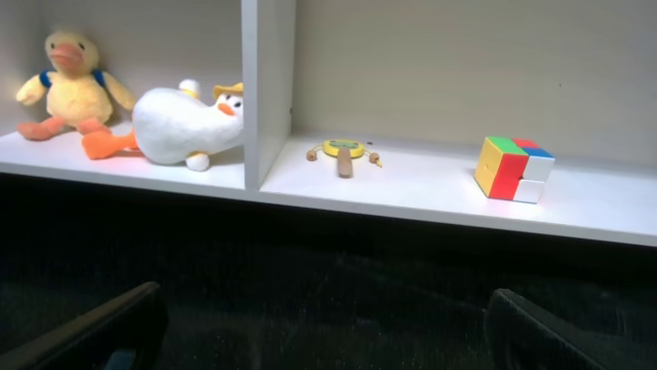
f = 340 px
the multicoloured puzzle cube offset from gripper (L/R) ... 18 cm to the right
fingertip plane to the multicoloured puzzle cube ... 22 cm
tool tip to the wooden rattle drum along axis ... 30 cm
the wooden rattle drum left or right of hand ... right
